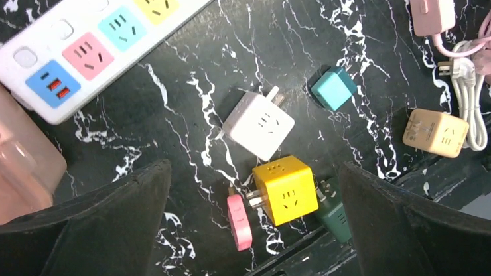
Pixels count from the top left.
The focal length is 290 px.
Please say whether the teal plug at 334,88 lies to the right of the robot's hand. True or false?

True.

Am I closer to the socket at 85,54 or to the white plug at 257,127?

white plug

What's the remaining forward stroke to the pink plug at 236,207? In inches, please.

2.4

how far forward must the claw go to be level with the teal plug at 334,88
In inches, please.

7.6

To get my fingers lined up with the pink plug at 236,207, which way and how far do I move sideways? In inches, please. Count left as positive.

0.9

